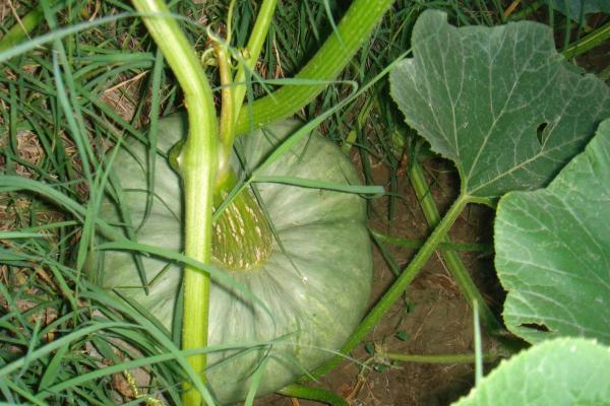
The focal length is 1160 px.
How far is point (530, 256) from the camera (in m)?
0.846
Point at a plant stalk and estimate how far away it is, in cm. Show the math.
Pixel: (397, 286)
Endpoints: (307, 380), (466, 197)
Apparent span = √((466 - 307)² + (380 - 197)²) = 242 px
Physical span ≈ 21.9 cm
Distance = focal length · physical span / apparent span = 1160 · 21.9 / 242 = 105.0 cm
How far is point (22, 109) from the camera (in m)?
1.057
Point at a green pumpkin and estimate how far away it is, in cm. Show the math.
Pixel: (282, 277)
Endpoints: (115, 161), (355, 326)
Apparent span = √((355 - 115)² + (326 - 161)²) = 291 px
Physical span ≈ 26.1 cm
Distance = focal length · physical span / apparent span = 1160 · 26.1 / 291 = 104.0 cm
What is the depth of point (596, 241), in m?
0.848
